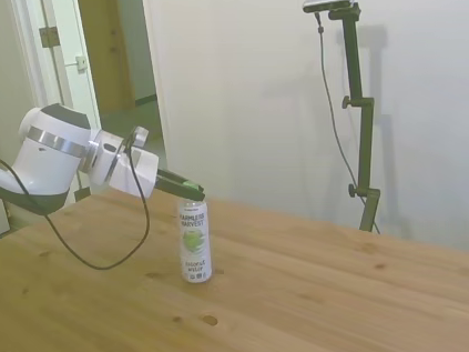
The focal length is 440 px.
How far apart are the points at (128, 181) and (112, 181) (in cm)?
2.8
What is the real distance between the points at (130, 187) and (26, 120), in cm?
22.1
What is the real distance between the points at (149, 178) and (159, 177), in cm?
6.1
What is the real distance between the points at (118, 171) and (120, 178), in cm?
1.2
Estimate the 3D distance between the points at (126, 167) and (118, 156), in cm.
3.7
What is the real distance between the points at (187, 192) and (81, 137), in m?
0.229
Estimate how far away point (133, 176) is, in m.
0.732
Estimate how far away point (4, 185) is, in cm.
63.6
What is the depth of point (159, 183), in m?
0.801
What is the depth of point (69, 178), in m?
0.711
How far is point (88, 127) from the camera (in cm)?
72.3
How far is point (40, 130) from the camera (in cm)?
68.9
